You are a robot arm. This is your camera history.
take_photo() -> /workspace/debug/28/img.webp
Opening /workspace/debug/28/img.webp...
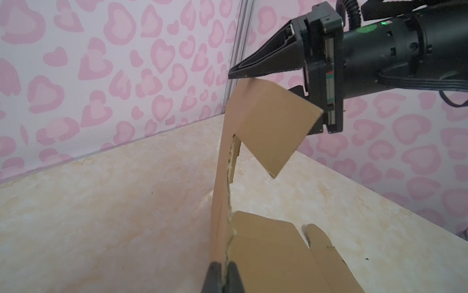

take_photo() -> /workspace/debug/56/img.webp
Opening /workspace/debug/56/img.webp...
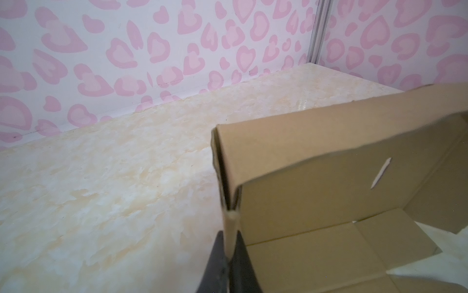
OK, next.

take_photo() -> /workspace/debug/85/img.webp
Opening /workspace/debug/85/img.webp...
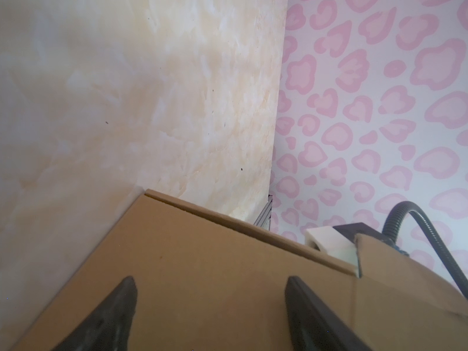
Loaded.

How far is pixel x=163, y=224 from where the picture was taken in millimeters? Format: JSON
{"result_mm": 138}
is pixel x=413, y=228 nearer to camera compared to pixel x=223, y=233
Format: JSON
{"result": false}
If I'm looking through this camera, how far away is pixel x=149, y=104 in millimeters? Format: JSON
{"result_mm": 153}
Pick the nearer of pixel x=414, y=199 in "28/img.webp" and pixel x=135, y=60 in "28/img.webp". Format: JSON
{"result": "pixel x=135, y=60 in \"28/img.webp\""}
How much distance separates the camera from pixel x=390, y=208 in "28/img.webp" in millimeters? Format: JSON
{"result_mm": 544}
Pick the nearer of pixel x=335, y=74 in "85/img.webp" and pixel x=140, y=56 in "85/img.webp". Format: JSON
{"result": "pixel x=140, y=56 in \"85/img.webp\""}
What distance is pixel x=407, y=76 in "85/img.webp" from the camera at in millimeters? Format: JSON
{"result_mm": 494}
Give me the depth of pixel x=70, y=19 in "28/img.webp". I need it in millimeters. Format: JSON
{"result_mm": 372}
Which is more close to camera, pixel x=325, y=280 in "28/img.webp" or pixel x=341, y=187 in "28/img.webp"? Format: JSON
{"result": "pixel x=325, y=280 in \"28/img.webp\""}
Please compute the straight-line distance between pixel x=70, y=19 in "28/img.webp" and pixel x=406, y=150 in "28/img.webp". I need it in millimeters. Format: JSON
{"result_mm": 792}
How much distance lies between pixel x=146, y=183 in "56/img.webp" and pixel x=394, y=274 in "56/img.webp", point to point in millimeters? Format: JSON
{"result_mm": 314}
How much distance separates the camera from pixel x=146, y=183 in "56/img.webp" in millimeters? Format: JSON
{"result_mm": 262}
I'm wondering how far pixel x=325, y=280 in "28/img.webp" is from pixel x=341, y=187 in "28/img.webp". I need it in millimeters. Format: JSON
{"result_mm": 298}
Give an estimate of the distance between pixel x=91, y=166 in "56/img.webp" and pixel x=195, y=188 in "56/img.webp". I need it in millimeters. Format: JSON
{"result_mm": 214}
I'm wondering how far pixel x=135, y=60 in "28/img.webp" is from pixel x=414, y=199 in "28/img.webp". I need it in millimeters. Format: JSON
{"result_mm": 780}
